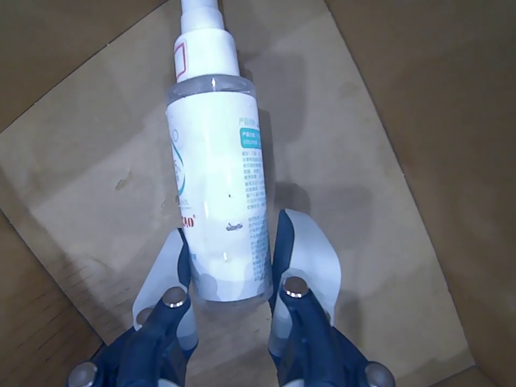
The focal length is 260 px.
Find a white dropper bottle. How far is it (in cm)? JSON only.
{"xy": [211, 104], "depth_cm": 8.6}
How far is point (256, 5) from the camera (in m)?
0.12
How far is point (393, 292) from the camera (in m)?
0.16
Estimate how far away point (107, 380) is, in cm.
7.1
